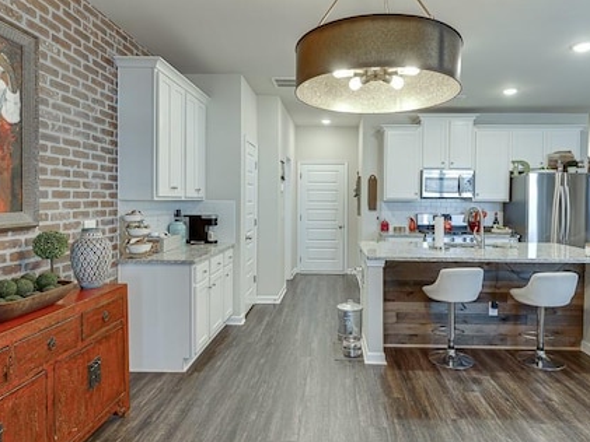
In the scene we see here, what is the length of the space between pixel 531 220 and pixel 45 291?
17.3 ft

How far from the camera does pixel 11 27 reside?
225cm

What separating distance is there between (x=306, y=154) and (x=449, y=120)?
2.64 metres

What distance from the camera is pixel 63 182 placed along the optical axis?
278cm

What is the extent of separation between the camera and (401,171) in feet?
18.6

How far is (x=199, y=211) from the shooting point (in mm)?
4531

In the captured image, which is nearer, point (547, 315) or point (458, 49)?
point (458, 49)

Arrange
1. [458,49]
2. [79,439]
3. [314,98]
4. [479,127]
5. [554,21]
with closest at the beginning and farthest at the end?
[458,49]
[314,98]
[79,439]
[554,21]
[479,127]

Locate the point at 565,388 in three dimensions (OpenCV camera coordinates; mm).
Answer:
(1987, 1224, 2972)

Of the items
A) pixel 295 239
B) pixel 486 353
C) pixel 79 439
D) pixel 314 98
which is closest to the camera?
pixel 314 98

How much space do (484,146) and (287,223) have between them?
3.06 meters

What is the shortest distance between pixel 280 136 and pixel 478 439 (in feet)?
13.9

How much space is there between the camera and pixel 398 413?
8.76 feet

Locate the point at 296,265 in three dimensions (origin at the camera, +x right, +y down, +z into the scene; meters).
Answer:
(0.04, 0.78, 7.39)

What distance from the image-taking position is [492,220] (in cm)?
593

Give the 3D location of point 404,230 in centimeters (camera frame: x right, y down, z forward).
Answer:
(162, 13, 601)

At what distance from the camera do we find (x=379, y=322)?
3.48 metres

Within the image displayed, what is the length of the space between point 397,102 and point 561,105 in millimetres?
4879

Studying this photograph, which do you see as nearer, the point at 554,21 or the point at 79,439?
the point at 79,439

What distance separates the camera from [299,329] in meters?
4.36

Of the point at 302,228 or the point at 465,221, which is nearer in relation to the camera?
the point at 465,221

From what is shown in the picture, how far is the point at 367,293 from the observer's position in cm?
355

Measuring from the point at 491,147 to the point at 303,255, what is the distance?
358 cm
